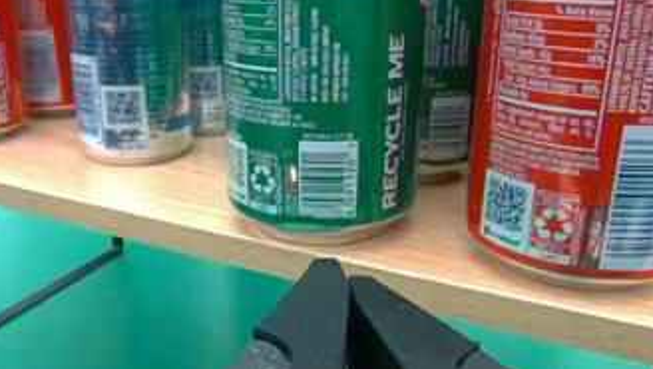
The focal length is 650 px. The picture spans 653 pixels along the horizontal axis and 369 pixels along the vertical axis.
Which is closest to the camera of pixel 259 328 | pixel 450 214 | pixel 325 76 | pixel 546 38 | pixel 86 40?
pixel 259 328

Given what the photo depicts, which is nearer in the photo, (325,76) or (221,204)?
(325,76)

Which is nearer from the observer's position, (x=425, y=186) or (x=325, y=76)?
(x=325, y=76)

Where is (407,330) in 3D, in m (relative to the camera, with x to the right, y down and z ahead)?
(0.010, 0.018, 0.081)

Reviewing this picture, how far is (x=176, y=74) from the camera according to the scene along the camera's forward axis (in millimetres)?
292

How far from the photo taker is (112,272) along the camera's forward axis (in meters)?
0.507

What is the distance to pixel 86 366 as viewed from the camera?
39.6 cm

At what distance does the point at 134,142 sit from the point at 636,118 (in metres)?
0.204

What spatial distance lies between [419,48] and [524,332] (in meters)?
0.091

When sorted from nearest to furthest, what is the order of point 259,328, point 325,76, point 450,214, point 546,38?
point 259,328
point 546,38
point 325,76
point 450,214

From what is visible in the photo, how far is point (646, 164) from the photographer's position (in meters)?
0.167

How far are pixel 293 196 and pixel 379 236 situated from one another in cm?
3.8

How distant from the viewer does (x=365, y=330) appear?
0.289 feet

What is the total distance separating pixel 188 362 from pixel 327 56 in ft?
0.909

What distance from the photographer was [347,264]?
20.7cm

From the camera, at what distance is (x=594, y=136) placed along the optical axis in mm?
167

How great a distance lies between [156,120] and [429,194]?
125 mm

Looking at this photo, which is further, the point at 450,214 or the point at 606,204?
the point at 450,214

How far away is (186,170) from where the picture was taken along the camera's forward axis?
286 mm

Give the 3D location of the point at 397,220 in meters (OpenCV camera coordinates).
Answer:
(0.023, 0.012, 0.218)

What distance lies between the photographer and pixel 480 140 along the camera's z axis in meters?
0.198

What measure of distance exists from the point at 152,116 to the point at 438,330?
0.757ft

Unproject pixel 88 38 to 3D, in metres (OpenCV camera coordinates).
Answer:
(-0.103, -0.063, 0.271)
